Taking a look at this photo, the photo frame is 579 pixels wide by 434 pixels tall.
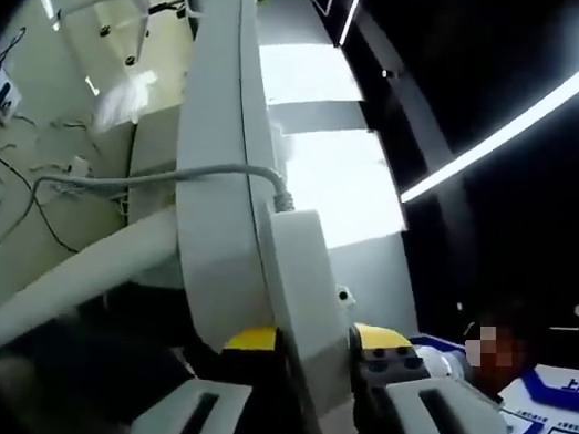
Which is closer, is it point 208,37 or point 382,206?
point 208,37

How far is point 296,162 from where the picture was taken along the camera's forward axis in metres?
3.262

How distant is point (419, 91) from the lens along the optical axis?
2.311m

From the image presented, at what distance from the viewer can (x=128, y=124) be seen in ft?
3.286

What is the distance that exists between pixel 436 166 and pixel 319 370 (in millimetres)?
2971

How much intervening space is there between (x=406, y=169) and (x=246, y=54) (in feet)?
10.916

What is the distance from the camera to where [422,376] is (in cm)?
6.3

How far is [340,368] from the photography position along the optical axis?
9.4cm

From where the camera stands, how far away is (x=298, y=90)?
3579mm

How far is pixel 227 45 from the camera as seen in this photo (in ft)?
0.705

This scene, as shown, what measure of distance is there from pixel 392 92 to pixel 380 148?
37.71 inches

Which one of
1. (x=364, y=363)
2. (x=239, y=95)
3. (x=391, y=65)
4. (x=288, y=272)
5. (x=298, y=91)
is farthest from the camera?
(x=298, y=91)

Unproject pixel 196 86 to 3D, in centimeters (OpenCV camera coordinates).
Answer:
(-9.8, -13.1, 19.8)

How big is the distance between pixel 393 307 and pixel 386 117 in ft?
9.474

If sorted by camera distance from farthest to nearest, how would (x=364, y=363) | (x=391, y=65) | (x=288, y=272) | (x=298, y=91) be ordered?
1. (x=298, y=91)
2. (x=391, y=65)
3. (x=288, y=272)
4. (x=364, y=363)

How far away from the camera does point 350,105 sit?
3531 mm

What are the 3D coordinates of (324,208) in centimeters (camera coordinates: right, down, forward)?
(48.2, -11.4, 315.3)

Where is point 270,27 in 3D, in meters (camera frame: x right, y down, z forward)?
(-0.564, -4.277, 3.960)

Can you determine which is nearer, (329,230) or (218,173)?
(218,173)

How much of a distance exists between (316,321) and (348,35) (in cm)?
515.3

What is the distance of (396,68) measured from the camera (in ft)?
8.443

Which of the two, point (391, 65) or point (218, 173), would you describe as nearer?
point (218, 173)

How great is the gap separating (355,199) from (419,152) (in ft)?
3.694
